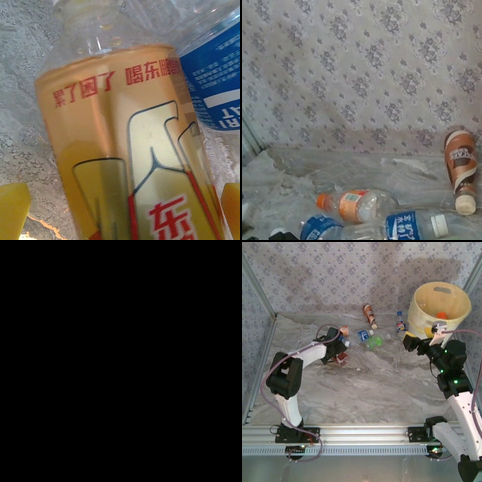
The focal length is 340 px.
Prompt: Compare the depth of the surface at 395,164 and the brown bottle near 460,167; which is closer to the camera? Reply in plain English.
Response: The brown bottle near 460,167 is closer to the camera.

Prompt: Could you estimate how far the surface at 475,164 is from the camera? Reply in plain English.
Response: 582 mm or so.

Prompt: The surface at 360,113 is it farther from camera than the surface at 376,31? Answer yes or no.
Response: Yes

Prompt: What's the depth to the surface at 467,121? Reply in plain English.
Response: About 632 mm.

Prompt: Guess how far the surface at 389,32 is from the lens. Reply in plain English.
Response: Roughly 608 mm.

